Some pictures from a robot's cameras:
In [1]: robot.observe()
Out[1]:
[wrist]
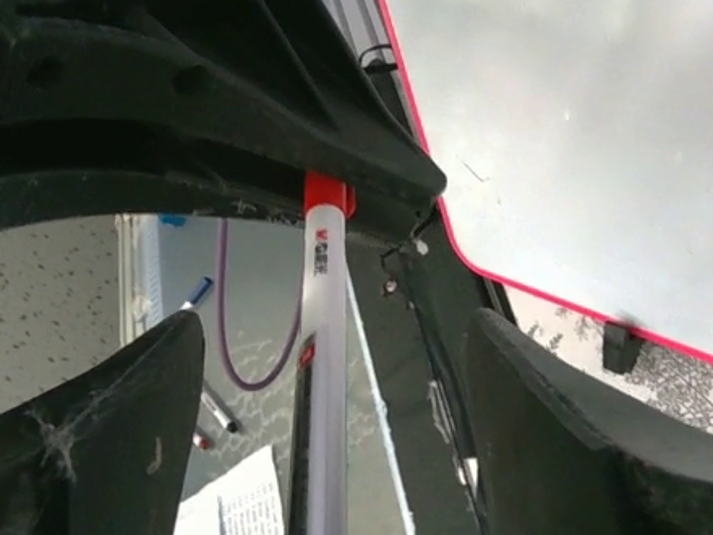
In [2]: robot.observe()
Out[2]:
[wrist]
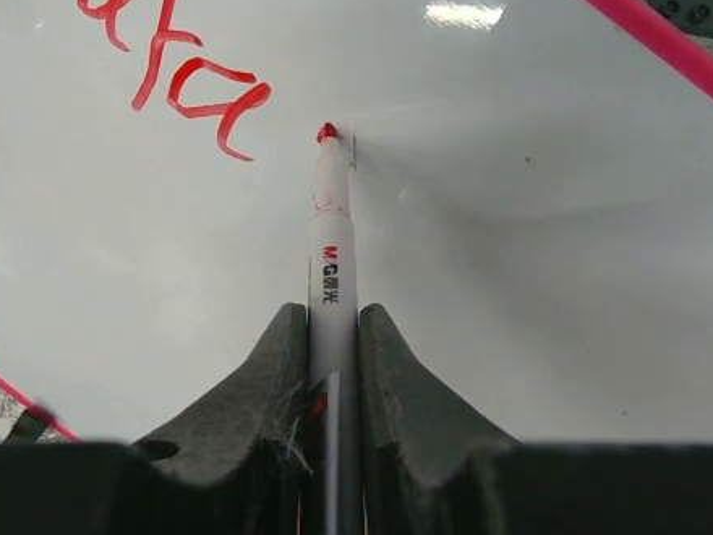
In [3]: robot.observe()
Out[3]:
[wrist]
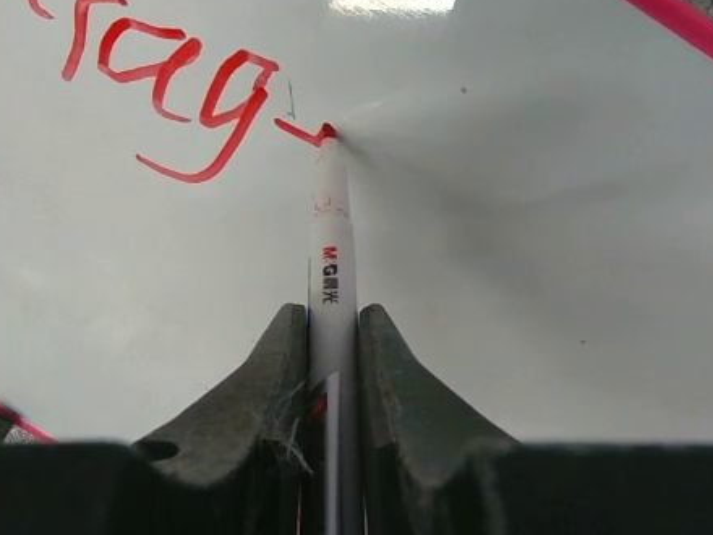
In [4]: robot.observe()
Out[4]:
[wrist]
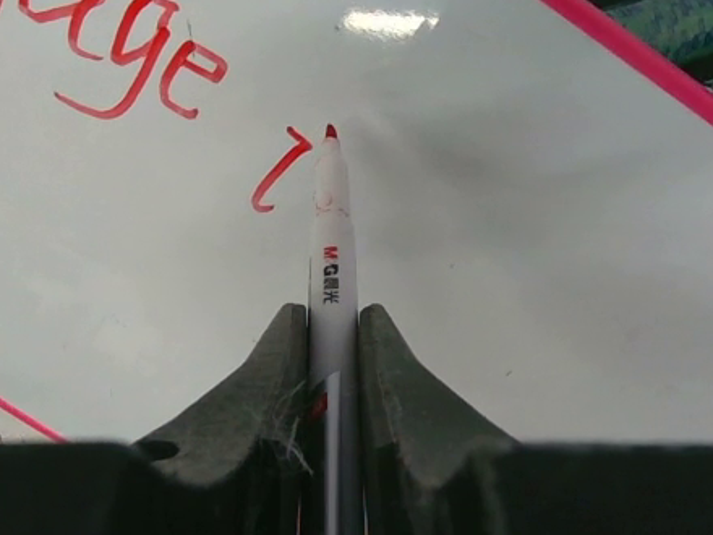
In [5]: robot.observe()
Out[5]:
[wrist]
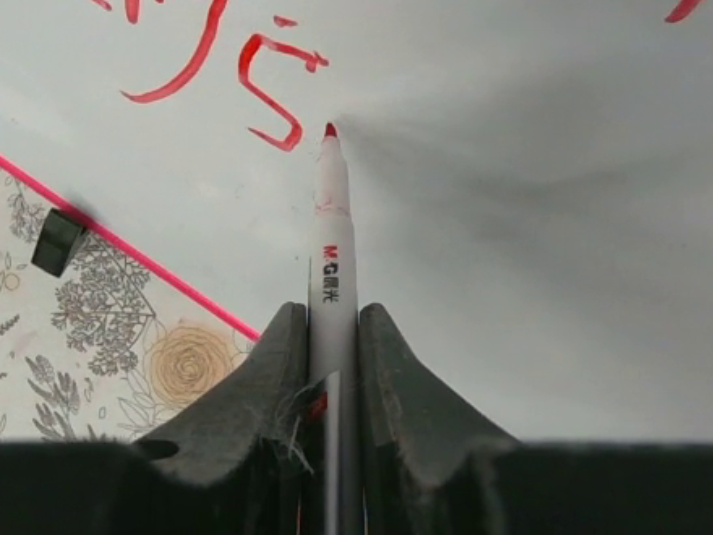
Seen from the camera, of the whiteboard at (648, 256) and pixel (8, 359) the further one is pixel (8, 359).
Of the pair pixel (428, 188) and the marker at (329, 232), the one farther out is pixel (428, 188).
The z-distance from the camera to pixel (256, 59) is 18 cm.
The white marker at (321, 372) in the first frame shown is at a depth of 14 cm.
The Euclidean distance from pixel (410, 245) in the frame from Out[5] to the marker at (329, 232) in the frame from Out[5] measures 6 cm.
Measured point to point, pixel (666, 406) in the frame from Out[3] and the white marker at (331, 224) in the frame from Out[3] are 12 cm apart.
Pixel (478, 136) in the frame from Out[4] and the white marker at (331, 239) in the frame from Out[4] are 7 cm apart.
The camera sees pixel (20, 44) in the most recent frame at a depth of 22 cm.
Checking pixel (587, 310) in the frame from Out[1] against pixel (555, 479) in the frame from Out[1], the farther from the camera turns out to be pixel (587, 310) in the frame from Out[1].
